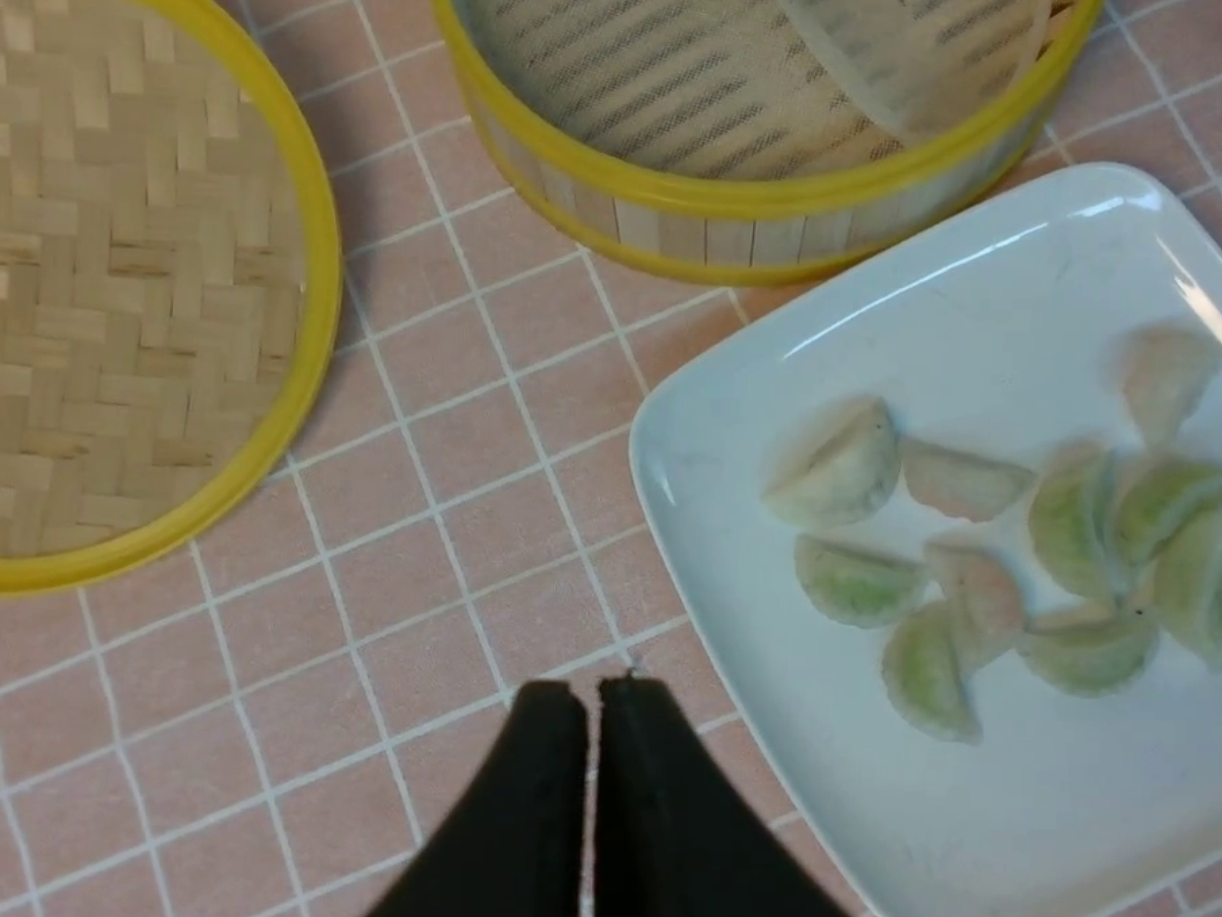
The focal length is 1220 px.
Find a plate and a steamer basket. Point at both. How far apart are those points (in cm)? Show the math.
Plate: pixel (999, 837), depth ≈ 42.2 cm
Steamer basket: pixel (711, 231), depth ≈ 45.0 cm
Gap across the image ≈ 23.4 cm
Depth gap = 45.0 - 42.2 = 2.8 cm
Distance = sqrt(gap across the image^2 + depth gap^2) = sqrt(23.4^2 + 2.8^2) = 23.6 cm
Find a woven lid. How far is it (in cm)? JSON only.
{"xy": [8, 265], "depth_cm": 50.1}
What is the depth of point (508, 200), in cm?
51.3
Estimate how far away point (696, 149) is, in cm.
48.1
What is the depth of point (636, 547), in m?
0.468
